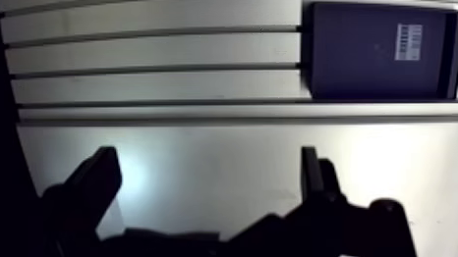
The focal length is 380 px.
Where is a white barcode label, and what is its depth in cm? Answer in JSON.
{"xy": [411, 30], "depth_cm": 47.3}
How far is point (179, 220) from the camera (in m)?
0.58
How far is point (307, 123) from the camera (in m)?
0.53
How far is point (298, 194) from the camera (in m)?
0.57
